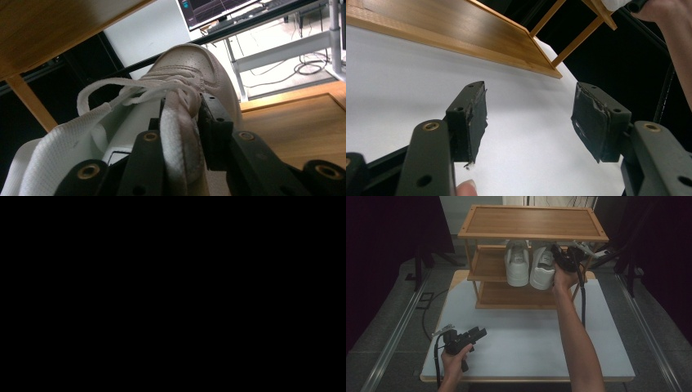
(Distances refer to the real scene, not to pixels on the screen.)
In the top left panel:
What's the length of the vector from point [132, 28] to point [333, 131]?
Roughly 1.62 m.
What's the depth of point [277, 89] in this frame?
Roughly 1.67 m.
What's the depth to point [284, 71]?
Roughly 1.87 m.
